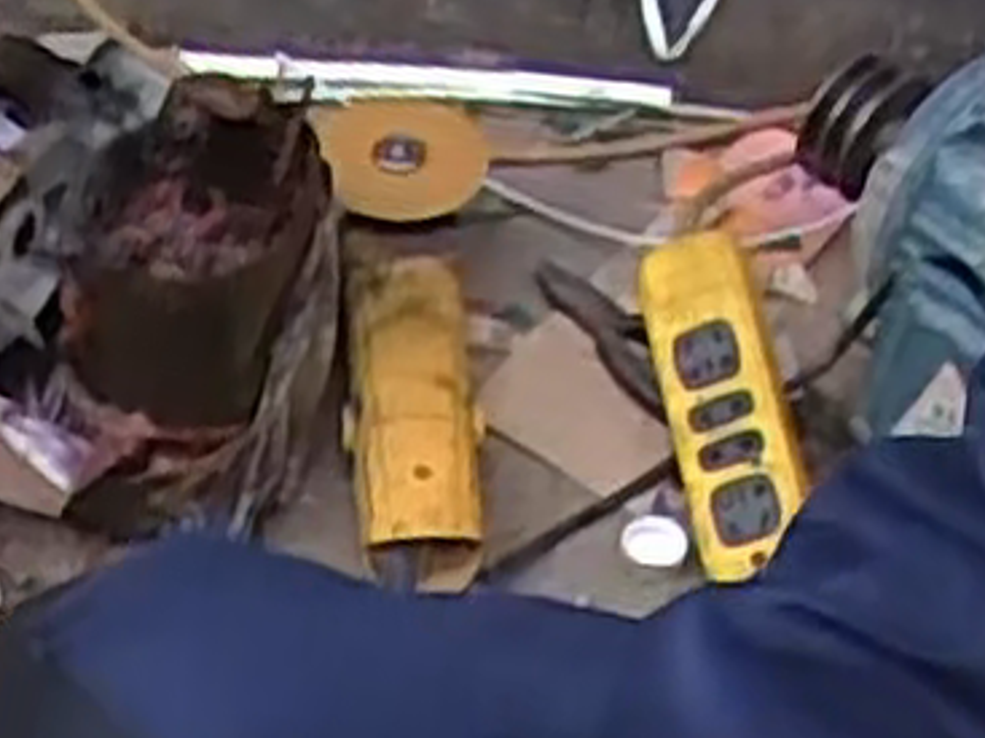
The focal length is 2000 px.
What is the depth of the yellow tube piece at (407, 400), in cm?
99.3
